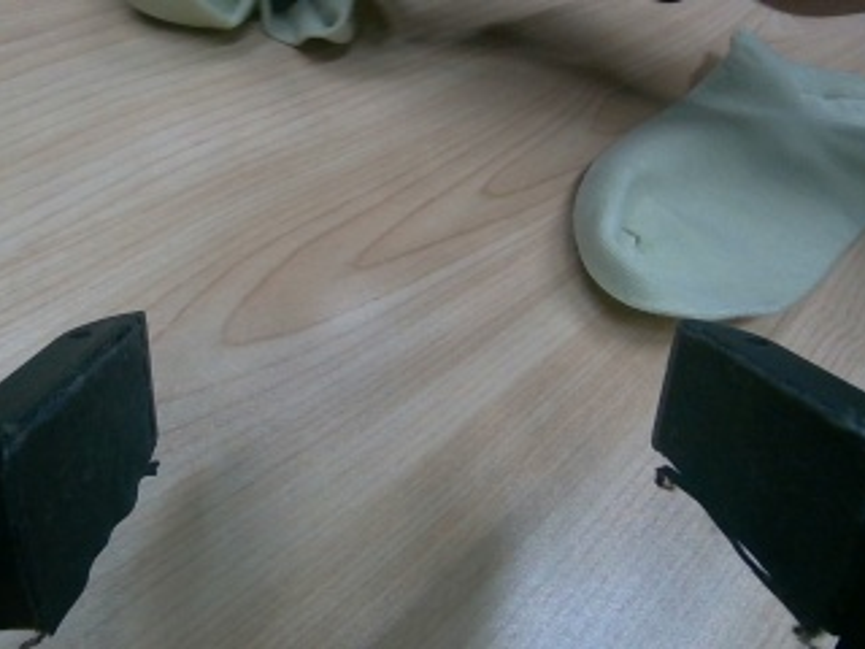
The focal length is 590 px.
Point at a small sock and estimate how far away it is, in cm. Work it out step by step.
Pixel: (731, 196)
Edge pixels: (670, 109), (819, 277)
Size in the image = sqrt((819 - 670)^2 + (277 - 109)^2) = 225 px
True size ≈ 7.6 cm
Depth = focal length * true size / size in the image = 590 * 7.6 / 225 = 19.9 cm
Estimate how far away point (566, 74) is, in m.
0.216
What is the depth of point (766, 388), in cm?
7.2
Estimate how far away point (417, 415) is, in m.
0.128
